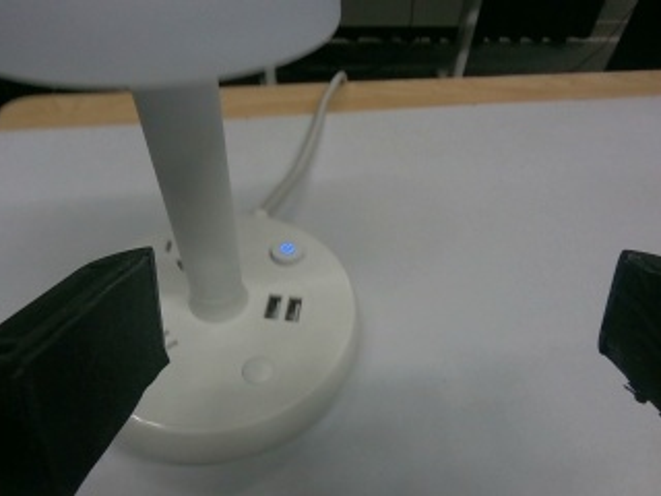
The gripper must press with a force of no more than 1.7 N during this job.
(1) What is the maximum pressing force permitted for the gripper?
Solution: The maximum permitted pressing force is 1.7 N.
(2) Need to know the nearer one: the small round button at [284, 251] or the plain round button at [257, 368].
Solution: plain round button
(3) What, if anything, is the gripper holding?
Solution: The gripper is not holding anything.
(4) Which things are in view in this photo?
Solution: White lamp, cable, table, dark gripper fingers
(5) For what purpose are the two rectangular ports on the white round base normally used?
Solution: Charging or powering USB devices
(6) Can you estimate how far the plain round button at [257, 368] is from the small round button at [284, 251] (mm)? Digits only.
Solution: 61
